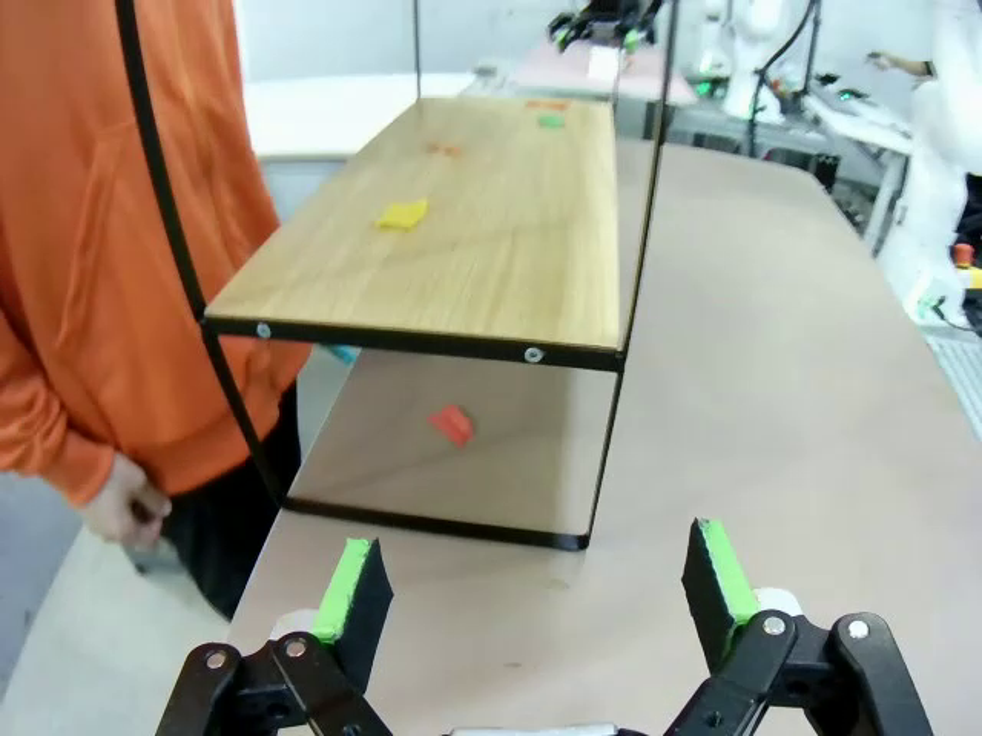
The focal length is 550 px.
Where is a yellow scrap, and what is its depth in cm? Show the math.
Location: (402, 215)
Edges: (379, 220), (426, 213)
Apparent size = sqrt((426 - 379)**2 + (220 - 213)**2) = 48 px
Physical size ~ 2.8 cm
Distance = focal length * physical size / apparent size = 550 * 2.8 / 48 = 32.1 cm
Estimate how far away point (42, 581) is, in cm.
106.3
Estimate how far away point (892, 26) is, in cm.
218.5
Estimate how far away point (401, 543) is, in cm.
34.1
